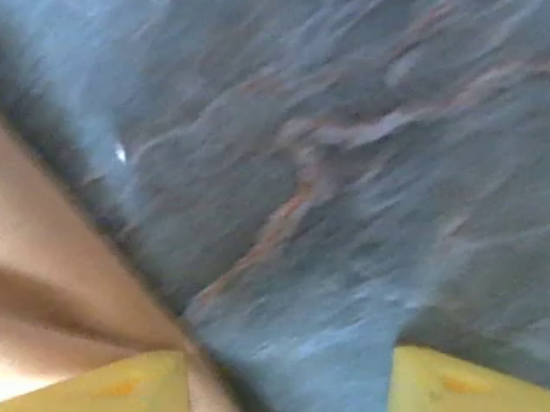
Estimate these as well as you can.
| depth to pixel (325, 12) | 64 millimeters |
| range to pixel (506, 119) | 67 millimeters |
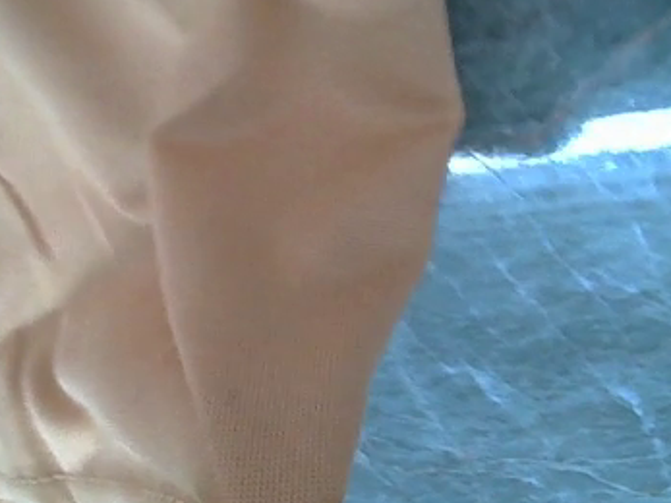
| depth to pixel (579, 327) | 139 millimeters |
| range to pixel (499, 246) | 134 millimeters |
